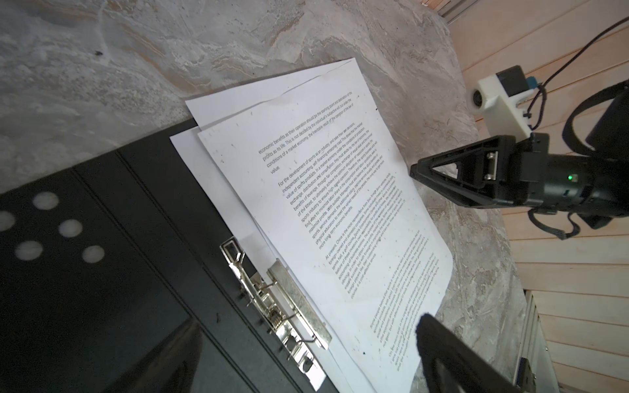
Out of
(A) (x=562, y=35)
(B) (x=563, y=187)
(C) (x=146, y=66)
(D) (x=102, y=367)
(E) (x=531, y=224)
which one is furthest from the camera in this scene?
(E) (x=531, y=224)

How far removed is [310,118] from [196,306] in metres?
0.17

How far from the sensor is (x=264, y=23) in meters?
0.20

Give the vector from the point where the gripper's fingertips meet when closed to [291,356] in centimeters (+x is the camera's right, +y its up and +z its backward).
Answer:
(-1.1, -5.5, -6.7)

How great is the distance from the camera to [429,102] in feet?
1.28

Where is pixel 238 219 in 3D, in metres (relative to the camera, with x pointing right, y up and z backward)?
(-0.049, -0.012, -0.155)

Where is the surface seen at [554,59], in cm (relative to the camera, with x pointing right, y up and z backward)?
(52.2, 28.2, -46.7)

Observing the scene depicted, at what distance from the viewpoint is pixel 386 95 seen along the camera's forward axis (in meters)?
0.30

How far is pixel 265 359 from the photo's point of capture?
0.15 m

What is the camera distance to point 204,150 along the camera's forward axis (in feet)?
0.49

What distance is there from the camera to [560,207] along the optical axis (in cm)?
22.3

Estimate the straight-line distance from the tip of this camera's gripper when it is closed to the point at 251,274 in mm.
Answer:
72

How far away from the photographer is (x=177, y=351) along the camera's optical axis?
0.08 metres

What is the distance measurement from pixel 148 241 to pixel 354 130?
0.21m

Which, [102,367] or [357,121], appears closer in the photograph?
[102,367]

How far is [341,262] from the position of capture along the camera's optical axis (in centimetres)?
20.5

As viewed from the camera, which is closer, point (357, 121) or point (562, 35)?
point (357, 121)

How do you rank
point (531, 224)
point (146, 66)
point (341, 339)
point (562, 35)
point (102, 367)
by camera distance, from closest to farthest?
point (102, 367) → point (146, 66) → point (341, 339) → point (562, 35) → point (531, 224)

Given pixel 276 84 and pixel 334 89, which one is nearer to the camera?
pixel 276 84

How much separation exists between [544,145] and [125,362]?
0.35 meters

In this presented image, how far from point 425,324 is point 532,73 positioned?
2.251 ft

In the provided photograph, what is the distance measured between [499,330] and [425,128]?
1.293ft

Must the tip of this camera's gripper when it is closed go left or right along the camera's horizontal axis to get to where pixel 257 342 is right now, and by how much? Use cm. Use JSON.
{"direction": "left", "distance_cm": 3.4}

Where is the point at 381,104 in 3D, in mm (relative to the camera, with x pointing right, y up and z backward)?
(98, 121, -294)

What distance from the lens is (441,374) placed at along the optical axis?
3.09 inches

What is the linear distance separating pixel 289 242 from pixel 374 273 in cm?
11.1

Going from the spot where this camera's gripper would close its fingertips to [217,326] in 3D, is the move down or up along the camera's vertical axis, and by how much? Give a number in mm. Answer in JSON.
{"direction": "down", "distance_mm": 21}
